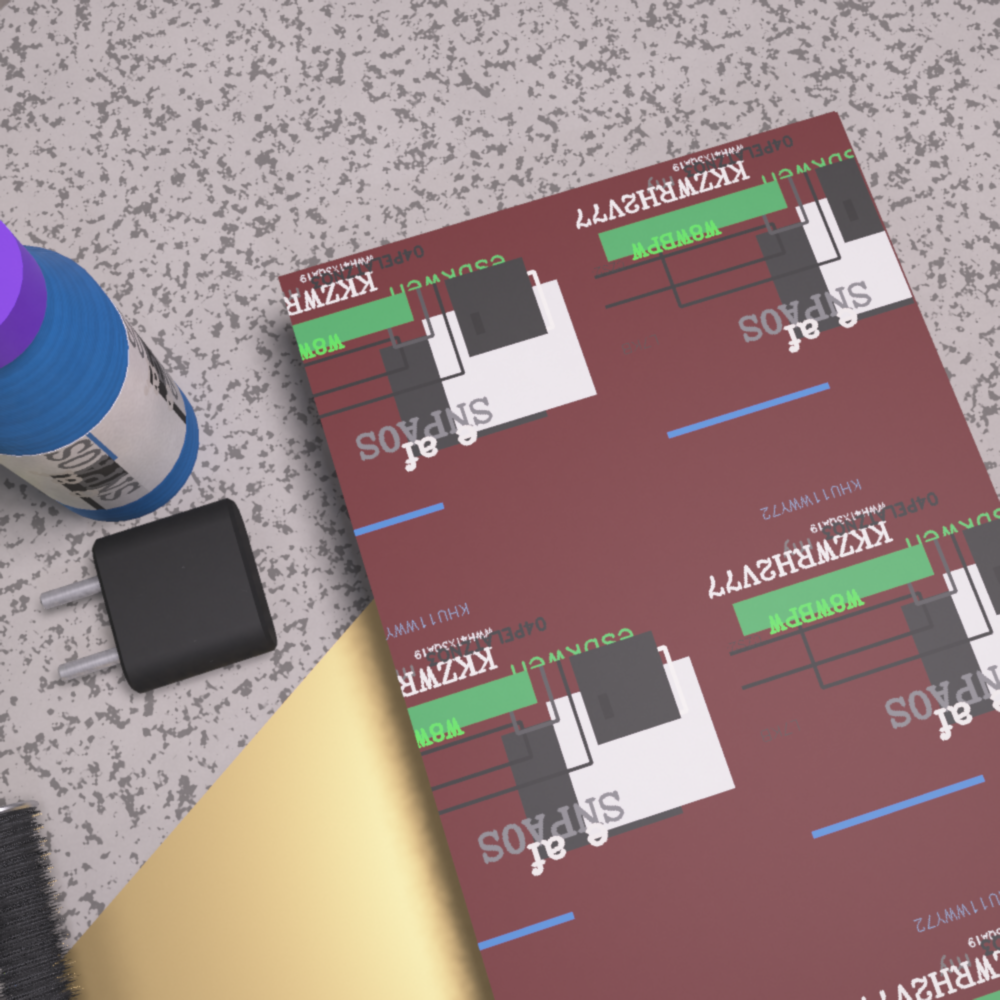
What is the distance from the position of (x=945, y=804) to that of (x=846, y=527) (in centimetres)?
6.6

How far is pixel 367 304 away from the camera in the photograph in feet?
1.06

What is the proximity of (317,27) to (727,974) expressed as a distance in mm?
275

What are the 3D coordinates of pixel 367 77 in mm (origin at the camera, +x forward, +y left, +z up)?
(376, 38, 120)

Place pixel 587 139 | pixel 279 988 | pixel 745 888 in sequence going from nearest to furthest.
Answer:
1. pixel 745 888
2. pixel 279 988
3. pixel 587 139

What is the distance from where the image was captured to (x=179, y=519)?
1.088ft

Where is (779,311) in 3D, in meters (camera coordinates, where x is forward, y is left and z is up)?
(0.323, -0.068, 0.046)

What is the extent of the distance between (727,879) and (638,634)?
0.06 m

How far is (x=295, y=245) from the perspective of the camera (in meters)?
0.36

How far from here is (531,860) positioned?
0.965 feet

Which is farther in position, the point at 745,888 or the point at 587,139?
the point at 587,139

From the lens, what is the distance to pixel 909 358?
1.051 ft

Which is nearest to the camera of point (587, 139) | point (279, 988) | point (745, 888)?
point (745, 888)

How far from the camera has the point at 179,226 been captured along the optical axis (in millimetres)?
366

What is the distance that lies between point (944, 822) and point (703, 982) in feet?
0.21

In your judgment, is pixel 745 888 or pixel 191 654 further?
pixel 191 654

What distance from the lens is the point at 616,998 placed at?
0.29m

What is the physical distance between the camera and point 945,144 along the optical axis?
370mm

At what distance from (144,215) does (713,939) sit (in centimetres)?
24.0

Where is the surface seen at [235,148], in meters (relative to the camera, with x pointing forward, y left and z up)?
(0.371, 0.074, 0.099)

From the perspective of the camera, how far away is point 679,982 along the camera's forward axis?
0.29 metres

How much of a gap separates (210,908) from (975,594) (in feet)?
0.65

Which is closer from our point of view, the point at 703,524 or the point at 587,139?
the point at 703,524
